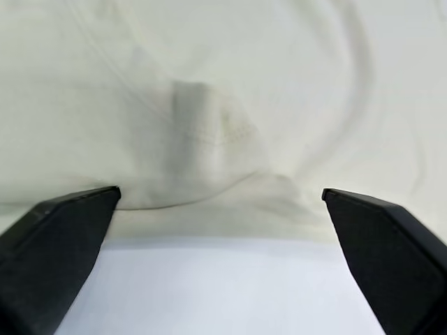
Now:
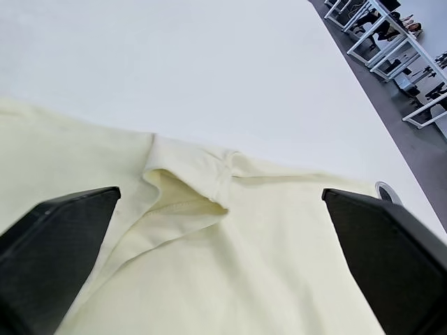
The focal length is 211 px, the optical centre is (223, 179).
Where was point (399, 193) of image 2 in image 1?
out of view
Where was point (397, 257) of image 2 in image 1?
on the gripper
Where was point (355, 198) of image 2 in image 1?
on the gripper
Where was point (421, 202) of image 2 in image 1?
out of view
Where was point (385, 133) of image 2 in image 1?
out of view
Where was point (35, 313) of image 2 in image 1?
on the gripper
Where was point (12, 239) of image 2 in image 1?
on the gripper
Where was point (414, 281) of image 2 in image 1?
on the gripper
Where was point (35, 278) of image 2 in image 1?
on the gripper
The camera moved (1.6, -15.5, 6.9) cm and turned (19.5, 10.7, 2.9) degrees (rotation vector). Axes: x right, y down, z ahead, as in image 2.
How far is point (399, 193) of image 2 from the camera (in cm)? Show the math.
Same point in image 1: out of view, so can't triangulate
Estimated depth ≈ 32.0 cm
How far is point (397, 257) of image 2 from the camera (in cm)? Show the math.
Same point in image 1: it moves with the camera, so can't triangulate
Estimated depth ≈ 5.7 cm
